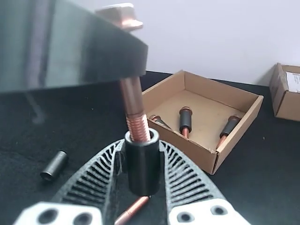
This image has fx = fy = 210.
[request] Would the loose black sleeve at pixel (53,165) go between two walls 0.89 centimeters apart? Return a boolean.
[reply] False
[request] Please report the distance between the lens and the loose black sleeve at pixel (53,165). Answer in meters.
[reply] Approximately 0.293 meters
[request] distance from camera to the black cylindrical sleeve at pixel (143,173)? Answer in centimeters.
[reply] Approximately 12.0 centimeters
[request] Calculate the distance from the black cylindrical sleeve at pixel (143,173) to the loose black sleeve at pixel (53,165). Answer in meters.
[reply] Approximately 0.218 meters
